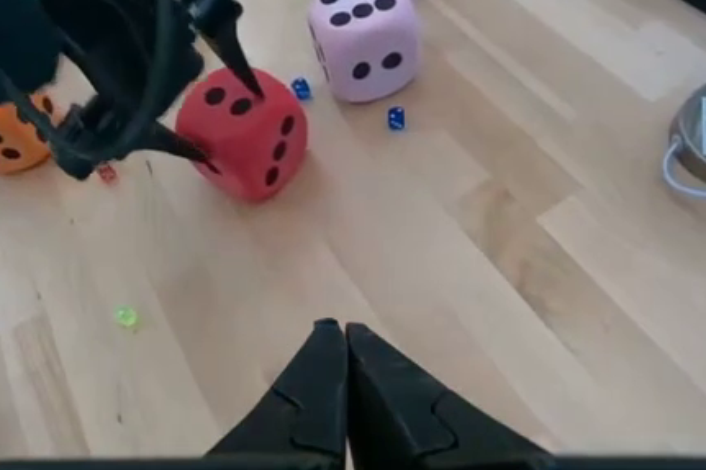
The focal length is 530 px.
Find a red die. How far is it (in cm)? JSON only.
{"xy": [251, 130], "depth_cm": 39.1}
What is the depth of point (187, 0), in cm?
28.4
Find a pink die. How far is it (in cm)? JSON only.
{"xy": [362, 20], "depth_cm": 42.1}
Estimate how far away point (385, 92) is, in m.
0.473
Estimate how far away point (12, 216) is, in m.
0.519
